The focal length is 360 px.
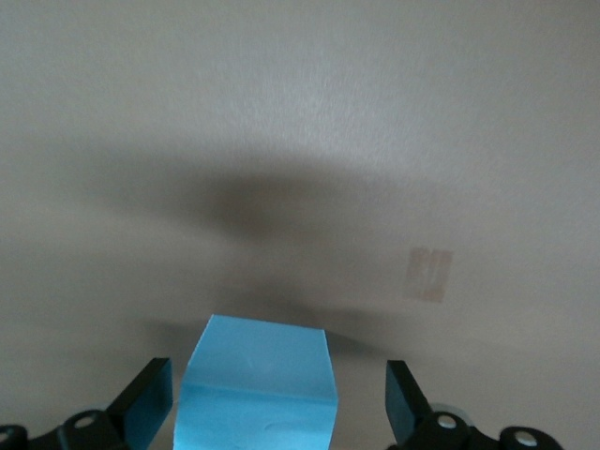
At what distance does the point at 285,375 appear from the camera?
0.506 ft

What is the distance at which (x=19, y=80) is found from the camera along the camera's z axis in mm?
160

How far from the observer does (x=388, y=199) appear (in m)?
0.18

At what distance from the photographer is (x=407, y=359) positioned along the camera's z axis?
0.658ft

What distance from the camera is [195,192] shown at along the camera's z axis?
175mm

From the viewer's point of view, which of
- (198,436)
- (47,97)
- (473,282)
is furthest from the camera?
(473,282)

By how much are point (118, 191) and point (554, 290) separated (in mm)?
228

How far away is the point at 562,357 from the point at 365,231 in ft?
0.44

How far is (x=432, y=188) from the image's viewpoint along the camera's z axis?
0.584 feet

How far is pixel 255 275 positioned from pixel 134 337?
0.07 metres

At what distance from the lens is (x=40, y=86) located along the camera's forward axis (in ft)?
0.53

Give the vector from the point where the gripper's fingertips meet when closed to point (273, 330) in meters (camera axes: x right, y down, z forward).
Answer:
(-0.005, -0.010, 0.023)

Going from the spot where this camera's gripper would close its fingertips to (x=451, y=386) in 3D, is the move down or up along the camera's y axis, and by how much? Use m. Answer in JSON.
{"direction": "down", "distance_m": 0.027}

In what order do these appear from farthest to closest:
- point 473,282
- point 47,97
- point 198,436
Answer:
point 473,282, point 47,97, point 198,436

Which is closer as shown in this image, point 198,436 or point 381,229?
point 198,436

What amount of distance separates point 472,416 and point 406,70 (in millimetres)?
193

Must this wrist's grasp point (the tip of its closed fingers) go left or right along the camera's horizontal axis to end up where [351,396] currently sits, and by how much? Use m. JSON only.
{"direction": "right", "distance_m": 0.037}

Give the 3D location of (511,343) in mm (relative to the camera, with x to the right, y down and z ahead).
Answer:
(114, 63, 198)

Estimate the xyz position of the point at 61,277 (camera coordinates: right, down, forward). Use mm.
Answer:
(-121, 25, 180)

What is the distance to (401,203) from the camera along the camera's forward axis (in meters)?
0.18

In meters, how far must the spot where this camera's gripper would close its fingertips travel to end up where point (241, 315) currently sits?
0.04

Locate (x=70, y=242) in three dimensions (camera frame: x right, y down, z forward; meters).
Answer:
(-0.114, 0.007, 0.177)

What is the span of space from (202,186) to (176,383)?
0.11m

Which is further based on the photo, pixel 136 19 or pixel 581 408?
pixel 581 408

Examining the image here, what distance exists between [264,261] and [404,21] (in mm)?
129

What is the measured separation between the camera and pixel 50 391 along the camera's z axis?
0.19 metres

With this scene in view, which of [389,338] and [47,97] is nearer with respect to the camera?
[47,97]
